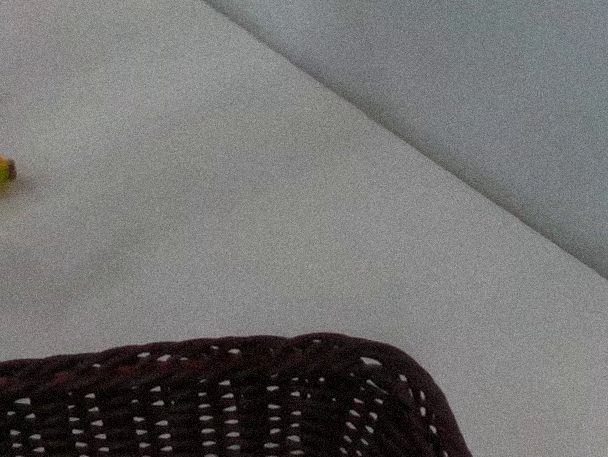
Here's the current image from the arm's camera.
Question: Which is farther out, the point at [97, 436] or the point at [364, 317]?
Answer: The point at [364, 317].

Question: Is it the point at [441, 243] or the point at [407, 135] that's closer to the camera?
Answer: The point at [441, 243].

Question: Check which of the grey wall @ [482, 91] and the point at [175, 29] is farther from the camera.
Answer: The point at [175, 29].

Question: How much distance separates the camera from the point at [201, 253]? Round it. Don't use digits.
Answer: Thirty-nine centimetres.

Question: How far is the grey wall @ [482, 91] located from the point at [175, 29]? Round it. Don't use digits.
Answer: Twenty-five centimetres.

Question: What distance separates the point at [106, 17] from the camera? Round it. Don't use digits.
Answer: Fifty-five centimetres.

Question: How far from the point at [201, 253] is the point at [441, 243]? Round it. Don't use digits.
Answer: Thirteen centimetres.

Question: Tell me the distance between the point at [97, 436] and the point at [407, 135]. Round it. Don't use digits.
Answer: Thirty centimetres.

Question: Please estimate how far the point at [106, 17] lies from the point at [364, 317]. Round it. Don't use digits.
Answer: Thirty-three centimetres.

